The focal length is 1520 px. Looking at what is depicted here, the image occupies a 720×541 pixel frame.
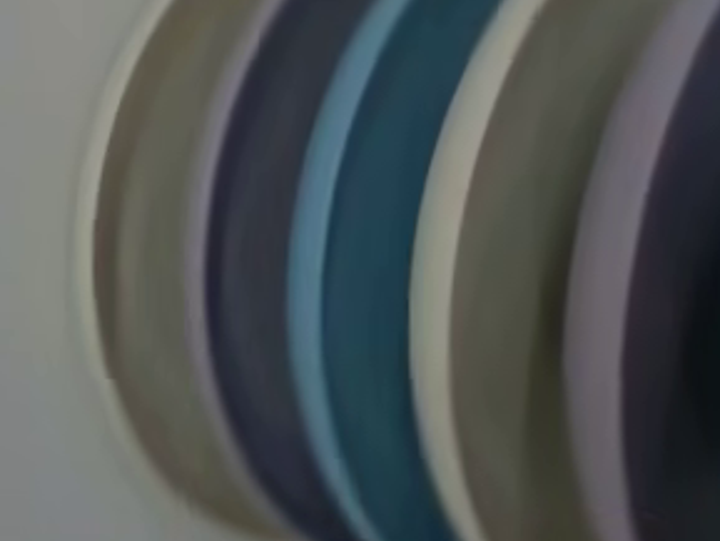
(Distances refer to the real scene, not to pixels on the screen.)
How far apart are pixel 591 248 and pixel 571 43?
46 mm

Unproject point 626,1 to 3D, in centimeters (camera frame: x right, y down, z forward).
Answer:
(5.4, -5.5, 31.4)

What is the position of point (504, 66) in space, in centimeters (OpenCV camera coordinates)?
(2.9, -4.1, 31.1)

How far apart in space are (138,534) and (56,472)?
0.035 metres

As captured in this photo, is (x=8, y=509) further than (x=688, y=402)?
Yes

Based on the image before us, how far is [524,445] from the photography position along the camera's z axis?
0.311m

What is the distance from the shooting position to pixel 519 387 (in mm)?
308

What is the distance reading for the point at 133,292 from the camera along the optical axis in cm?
37.0

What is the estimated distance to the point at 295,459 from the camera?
13.94 inches

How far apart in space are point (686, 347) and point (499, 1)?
0.302 ft

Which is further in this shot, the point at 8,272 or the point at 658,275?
the point at 8,272

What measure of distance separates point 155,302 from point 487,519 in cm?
10.0

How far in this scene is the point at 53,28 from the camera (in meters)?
0.438

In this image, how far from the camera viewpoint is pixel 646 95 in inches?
11.46

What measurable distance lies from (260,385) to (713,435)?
10.9 centimetres

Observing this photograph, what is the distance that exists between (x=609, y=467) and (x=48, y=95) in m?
0.219

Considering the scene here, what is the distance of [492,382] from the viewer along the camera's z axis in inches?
12.12

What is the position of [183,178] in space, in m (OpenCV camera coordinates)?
(-0.041, -0.022, 0.359)

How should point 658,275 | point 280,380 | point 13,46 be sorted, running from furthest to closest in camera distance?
point 13,46 → point 280,380 → point 658,275

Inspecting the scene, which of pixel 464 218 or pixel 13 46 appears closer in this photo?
pixel 464 218

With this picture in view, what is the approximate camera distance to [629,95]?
0.296 m

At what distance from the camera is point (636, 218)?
283mm

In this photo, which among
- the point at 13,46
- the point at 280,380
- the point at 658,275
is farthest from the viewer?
the point at 13,46
